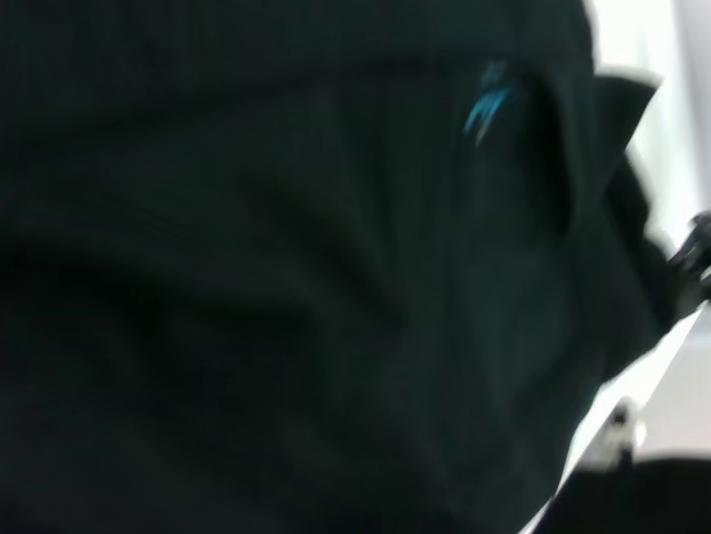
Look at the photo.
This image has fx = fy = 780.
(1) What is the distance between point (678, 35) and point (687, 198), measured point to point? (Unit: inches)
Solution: about 7.6 inches
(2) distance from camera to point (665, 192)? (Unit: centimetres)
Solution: about 68.6 centimetres
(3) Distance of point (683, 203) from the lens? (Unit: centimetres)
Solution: about 74.7 centimetres
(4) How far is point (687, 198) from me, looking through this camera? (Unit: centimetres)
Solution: about 76.5 centimetres
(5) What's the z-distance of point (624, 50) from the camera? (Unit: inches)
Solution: about 24.6 inches
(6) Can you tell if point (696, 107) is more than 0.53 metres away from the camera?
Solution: yes
